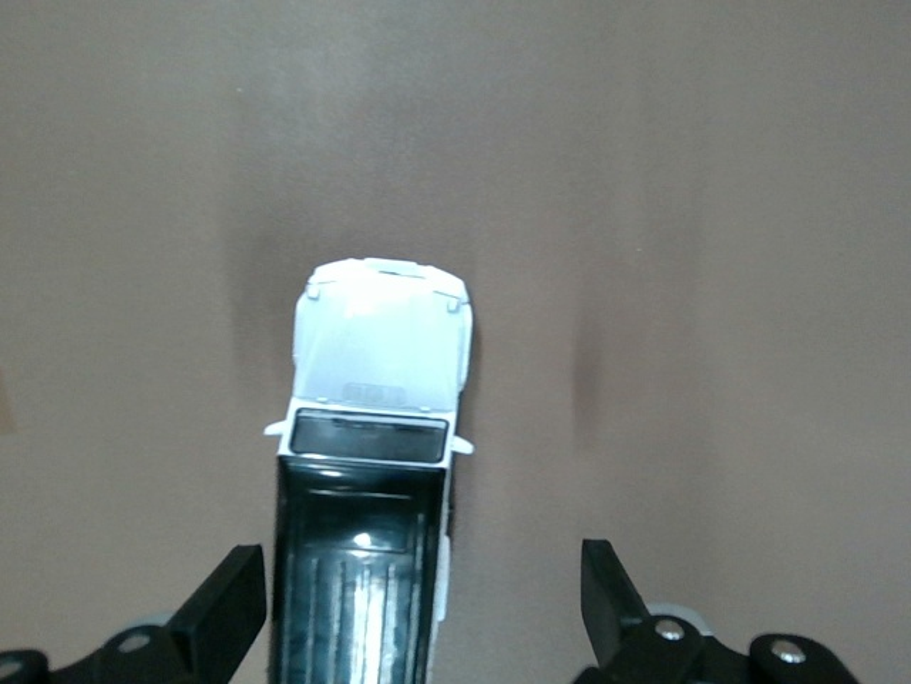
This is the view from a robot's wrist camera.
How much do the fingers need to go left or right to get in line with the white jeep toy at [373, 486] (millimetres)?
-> 10 millimetres to the left.
